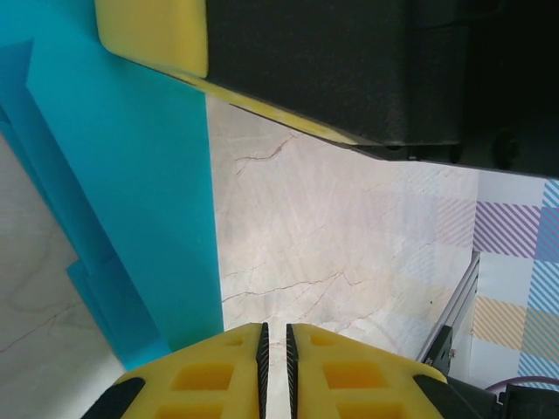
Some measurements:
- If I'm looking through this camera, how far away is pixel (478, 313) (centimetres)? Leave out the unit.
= 61.2
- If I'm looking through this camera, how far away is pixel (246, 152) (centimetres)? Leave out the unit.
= 12.2
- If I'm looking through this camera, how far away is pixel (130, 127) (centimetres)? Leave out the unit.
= 8.5
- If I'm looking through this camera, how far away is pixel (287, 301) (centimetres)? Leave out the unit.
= 15.3
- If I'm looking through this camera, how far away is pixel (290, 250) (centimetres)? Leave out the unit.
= 15.0
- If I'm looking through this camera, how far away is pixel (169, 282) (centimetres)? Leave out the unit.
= 10.0
